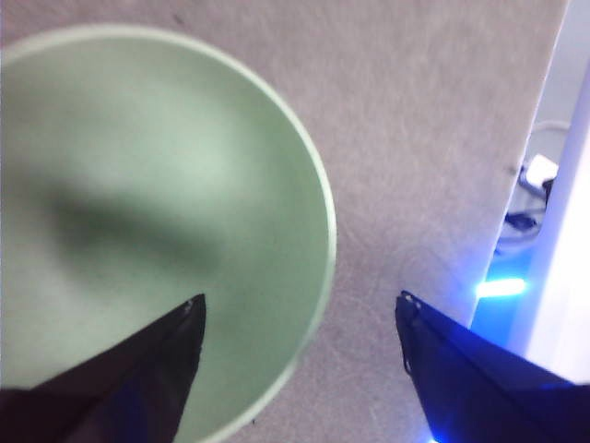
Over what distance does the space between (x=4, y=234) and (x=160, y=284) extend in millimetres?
67

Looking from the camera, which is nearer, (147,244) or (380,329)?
(147,244)

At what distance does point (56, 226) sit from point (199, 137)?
7.6 cm

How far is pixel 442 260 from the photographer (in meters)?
0.259

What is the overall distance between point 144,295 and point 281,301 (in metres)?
0.068

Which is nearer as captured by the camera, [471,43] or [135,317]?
[135,317]

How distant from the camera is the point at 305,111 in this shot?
0.827 feet

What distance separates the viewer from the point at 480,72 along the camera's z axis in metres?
0.275

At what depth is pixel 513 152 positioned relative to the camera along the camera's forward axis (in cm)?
27.2

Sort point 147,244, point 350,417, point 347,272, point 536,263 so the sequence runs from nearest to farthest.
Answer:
point 350,417 → point 147,244 → point 347,272 → point 536,263

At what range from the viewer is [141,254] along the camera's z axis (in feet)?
0.673

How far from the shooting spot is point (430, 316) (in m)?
0.093

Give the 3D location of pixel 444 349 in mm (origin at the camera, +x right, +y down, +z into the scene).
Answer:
(28, 25, 83)

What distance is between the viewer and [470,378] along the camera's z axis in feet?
0.244

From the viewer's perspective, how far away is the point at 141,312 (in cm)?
20.0

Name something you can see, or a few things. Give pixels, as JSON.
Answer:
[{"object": "green bowl", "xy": [139, 204]}]

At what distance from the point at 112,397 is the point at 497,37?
311 mm

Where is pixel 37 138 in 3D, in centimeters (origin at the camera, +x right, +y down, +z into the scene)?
(-10.9, -3.4, 17.4)
